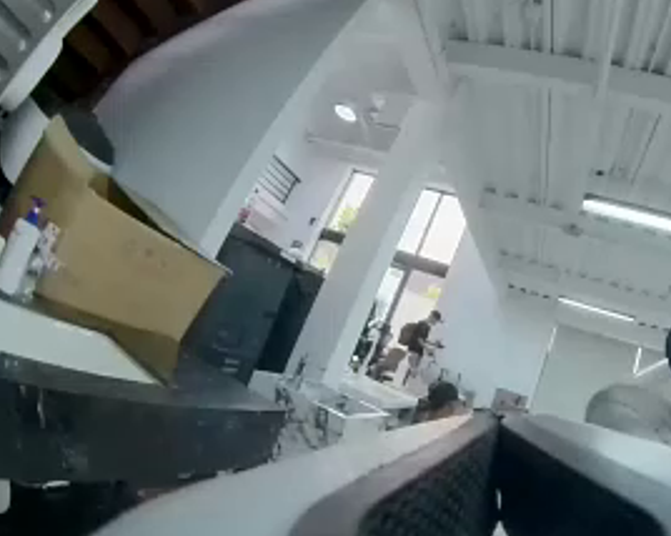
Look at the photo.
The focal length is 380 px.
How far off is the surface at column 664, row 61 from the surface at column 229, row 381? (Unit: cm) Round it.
About 242 cm.
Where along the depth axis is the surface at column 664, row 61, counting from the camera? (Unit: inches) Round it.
It's about 51 in away.
